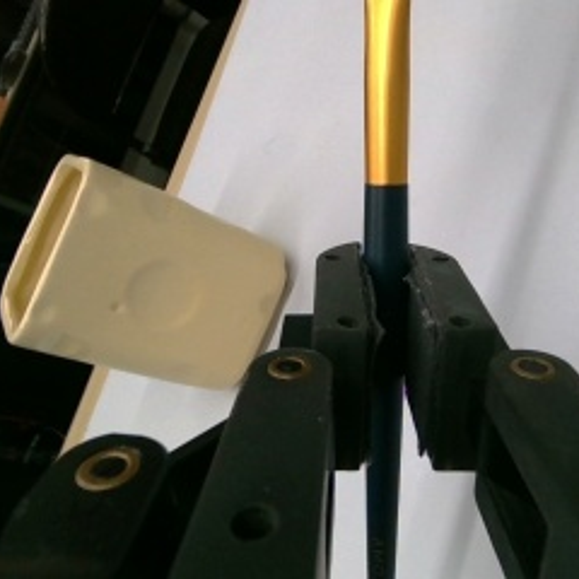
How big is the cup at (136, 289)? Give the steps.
Physical size ≈ 13.2 cm
Endpoints: (22, 238), (262, 345)
Size in the image = √((262 − 22)² + (345 − 238)²) = 263 px
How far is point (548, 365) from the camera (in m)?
0.074
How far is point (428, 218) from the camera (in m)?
0.218
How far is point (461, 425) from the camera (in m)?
0.082
